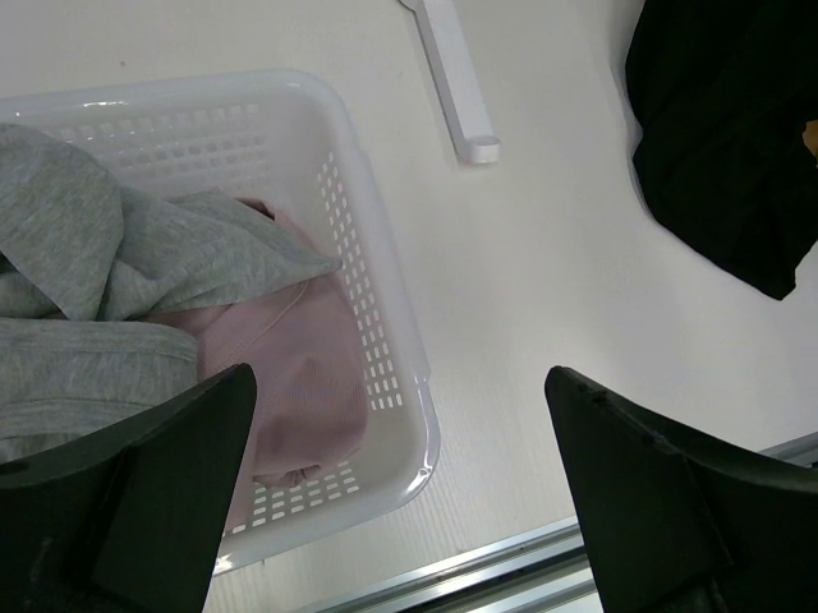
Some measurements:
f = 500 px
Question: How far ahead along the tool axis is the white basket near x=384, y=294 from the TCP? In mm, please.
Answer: 110

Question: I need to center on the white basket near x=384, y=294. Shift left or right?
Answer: left

